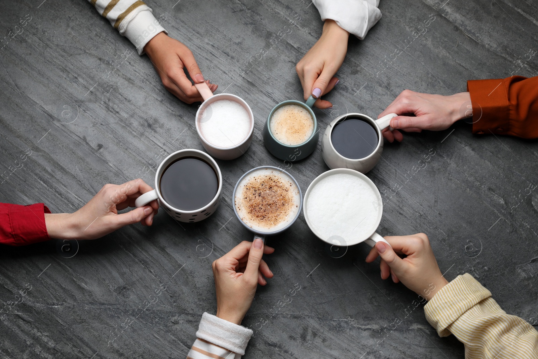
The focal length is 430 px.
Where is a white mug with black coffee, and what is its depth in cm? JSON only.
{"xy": [186, 185], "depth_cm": 58.9}
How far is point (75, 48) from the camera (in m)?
0.667
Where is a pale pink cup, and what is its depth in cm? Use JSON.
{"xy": [200, 119], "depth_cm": 60.2}
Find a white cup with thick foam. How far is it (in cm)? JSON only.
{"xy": [344, 208], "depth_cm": 57.2}
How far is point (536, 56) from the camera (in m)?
0.679
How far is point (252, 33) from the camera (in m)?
0.672
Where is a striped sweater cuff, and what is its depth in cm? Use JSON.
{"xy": [454, 302], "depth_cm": 56.8}
